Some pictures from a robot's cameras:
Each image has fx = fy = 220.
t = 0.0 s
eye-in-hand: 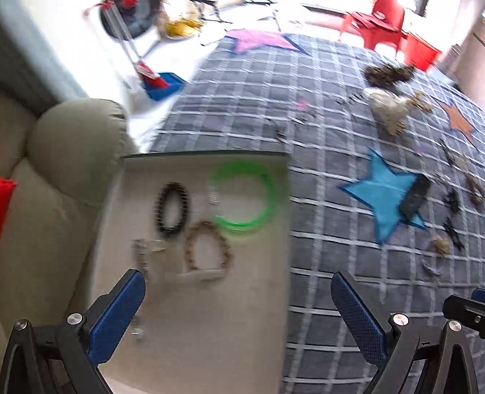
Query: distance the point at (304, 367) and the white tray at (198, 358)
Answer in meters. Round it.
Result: ~0.11 m
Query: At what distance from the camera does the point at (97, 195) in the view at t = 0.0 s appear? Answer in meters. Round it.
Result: Depth: 0.42 m.
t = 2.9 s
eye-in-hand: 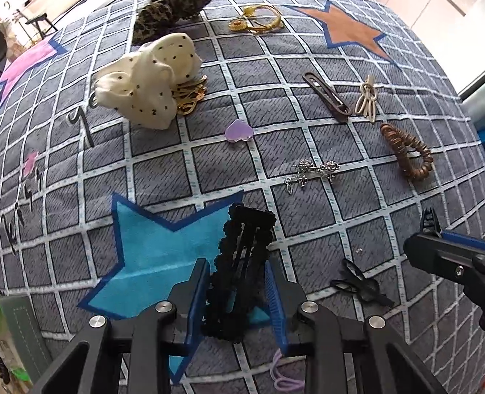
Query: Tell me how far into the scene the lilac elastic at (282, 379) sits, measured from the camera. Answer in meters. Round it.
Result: Estimated at 0.13 m.
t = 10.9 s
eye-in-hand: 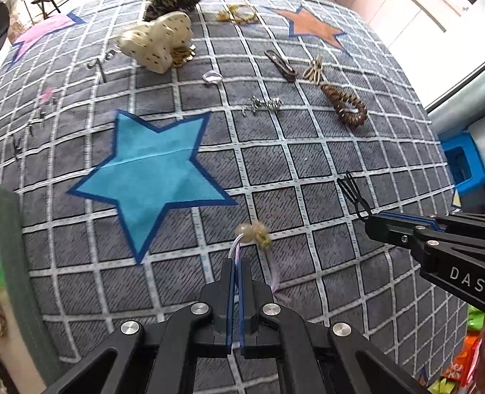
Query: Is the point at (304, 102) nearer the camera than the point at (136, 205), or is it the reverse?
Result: It's the point at (136, 205).
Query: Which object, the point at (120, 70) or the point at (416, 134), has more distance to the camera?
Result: I'd go with the point at (416, 134).
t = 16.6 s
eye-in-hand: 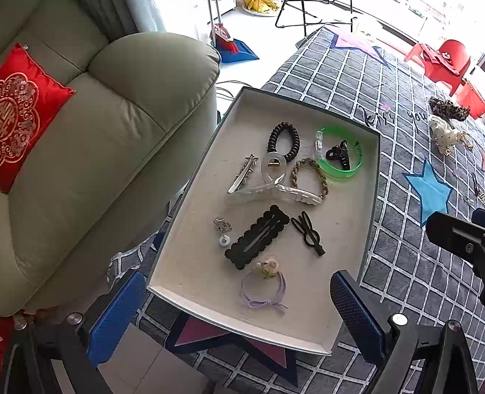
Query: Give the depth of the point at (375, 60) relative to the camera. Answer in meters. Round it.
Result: Maybe 0.39 m.
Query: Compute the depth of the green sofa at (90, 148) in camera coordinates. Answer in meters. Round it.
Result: 0.42 m or so.
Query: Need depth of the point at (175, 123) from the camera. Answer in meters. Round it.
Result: That's 0.49 m.
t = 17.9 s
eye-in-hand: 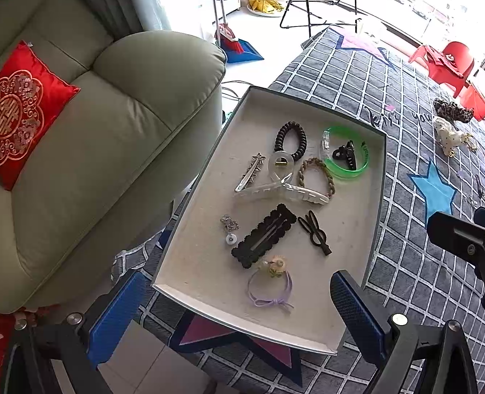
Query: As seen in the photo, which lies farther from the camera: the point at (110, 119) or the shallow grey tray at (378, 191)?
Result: The point at (110, 119), by depth.
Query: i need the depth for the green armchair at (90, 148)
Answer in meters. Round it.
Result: Around 0.42 m.
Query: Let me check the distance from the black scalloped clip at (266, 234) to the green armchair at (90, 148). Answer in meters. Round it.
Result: That's roughly 0.44 m.
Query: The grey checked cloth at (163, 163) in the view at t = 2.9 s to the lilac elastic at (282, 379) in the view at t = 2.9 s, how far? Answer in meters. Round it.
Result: The distance is about 0.19 m.
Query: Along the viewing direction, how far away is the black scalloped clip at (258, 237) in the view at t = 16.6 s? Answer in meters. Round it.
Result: The depth is 0.25 m.
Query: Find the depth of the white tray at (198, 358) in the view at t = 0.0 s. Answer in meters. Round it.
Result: Roughly 0.18 m from the viewpoint.
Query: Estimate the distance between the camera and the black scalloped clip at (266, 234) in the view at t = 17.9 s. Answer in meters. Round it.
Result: Around 0.25 m.
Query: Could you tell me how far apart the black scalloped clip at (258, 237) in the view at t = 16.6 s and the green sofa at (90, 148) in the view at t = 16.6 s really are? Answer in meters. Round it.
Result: approx 0.43 m
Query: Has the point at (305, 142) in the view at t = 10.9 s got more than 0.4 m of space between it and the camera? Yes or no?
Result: No.
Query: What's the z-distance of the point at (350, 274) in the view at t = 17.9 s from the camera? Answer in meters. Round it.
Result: The depth is 0.23 m.
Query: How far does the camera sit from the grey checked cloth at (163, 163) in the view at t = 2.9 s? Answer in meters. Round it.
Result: Close to 0.16 m.
